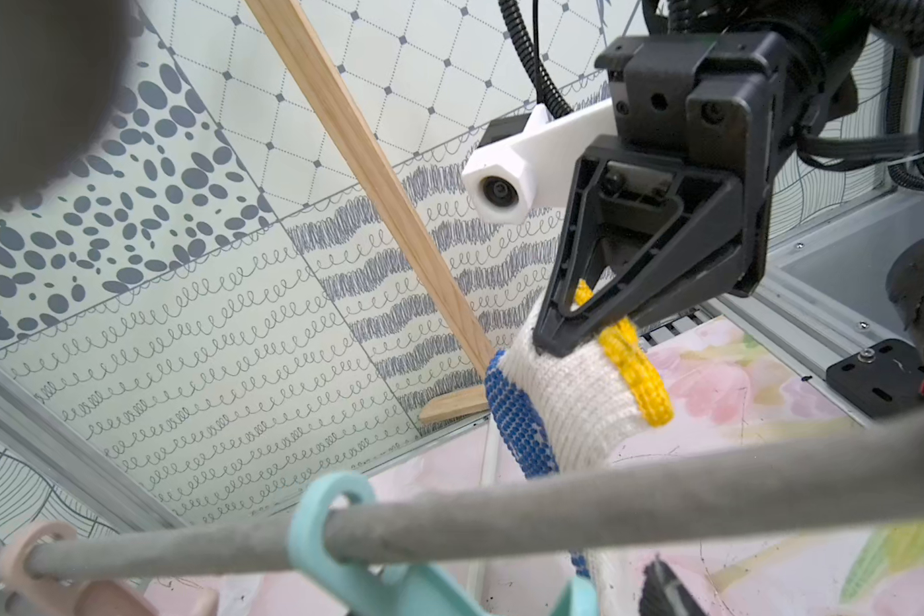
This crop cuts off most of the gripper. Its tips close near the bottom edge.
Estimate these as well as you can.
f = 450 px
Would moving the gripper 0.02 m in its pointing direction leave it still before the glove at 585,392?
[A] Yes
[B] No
[A] Yes
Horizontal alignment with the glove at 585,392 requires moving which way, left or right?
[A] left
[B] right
[B] right
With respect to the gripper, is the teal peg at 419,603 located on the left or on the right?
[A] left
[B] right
[A] left
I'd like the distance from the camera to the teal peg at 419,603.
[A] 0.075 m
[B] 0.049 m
[A] 0.075 m
